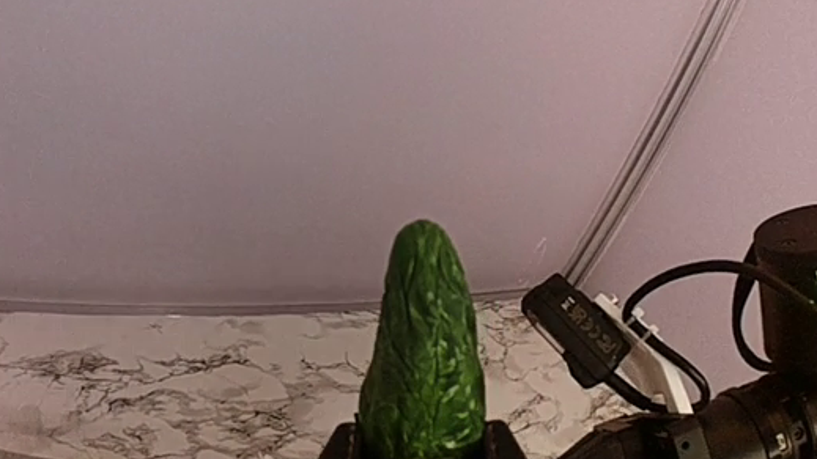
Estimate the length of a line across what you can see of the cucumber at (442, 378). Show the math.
True size ≈ 2.0 cm
Edges: (365, 378), (484, 378)
Size in pixels = 484 - 365 = 119 px
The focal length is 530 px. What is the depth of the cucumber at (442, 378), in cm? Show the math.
Depth = focal length * true size / size in pixels = 530 * 2.0 / 119 = 8.9 cm
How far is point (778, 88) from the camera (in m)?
0.593
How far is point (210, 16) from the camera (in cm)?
42.0
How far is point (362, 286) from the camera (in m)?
0.686
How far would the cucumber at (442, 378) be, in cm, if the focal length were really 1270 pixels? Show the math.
Depth = focal length * true size / size in pixels = 1270 * 2.0 / 119 = 21.3 cm
